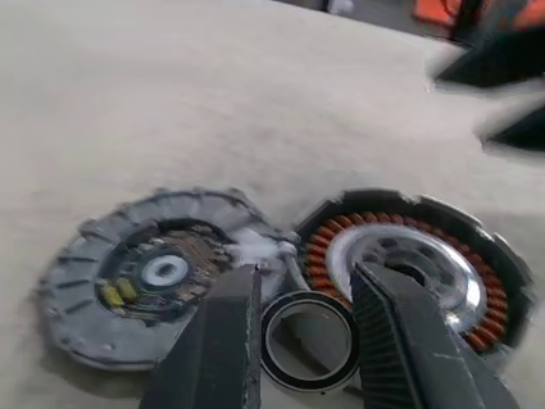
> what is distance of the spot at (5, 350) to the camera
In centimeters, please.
roughly 16.1 centimeters
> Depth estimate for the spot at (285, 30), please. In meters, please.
roughly 0.463 meters
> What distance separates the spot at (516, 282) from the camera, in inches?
roughly 7.3 inches
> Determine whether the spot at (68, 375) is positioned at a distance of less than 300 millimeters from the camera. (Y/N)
Y
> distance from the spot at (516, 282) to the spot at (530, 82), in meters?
roughly 0.090 meters
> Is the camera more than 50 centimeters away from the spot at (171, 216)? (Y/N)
N
